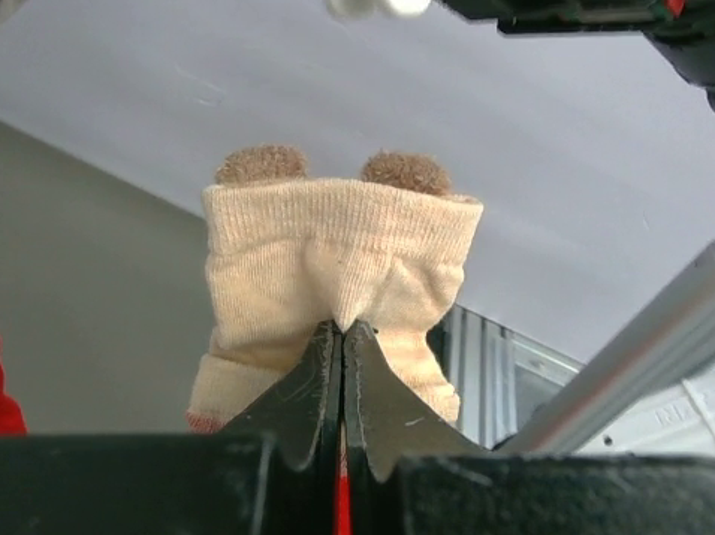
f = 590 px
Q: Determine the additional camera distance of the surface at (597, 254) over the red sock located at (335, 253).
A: Relative to the red sock located at (335, 253), the surface at (597, 254) is further back by 55.1 cm.
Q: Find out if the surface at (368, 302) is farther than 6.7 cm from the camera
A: yes
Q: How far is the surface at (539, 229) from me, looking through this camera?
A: Looking through the camera, the surface at (539, 229) is about 69.0 cm away.
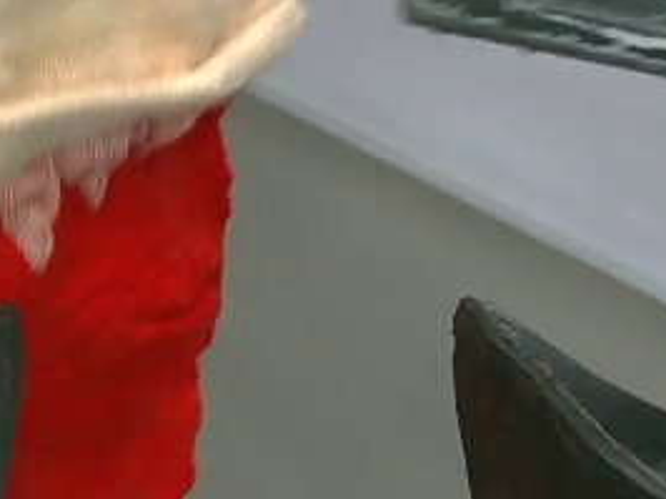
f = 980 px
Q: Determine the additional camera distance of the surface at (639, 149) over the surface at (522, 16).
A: Relative to the surface at (522, 16), the surface at (639, 149) is further back by 59.4 cm.
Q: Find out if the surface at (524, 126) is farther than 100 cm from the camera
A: no
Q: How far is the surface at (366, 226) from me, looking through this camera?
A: Looking through the camera, the surface at (366, 226) is about 72.5 cm away.
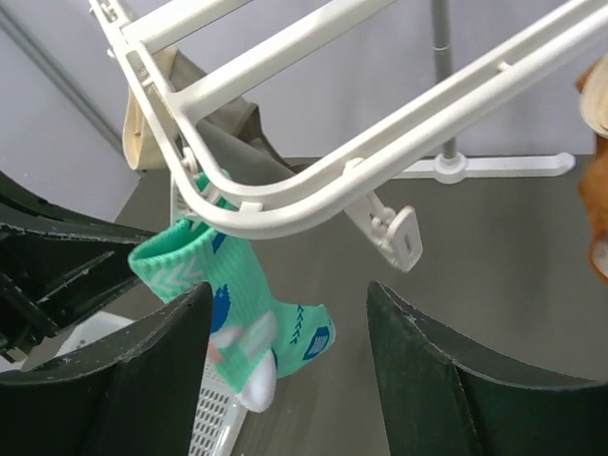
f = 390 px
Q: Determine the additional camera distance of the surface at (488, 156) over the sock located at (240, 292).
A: Relative to the sock located at (240, 292), the surface at (488, 156) is further back by 46.3 cm.
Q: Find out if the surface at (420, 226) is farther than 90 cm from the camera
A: no
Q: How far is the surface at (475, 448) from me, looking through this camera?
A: Looking through the camera, the surface at (475, 448) is about 6.2 cm away.
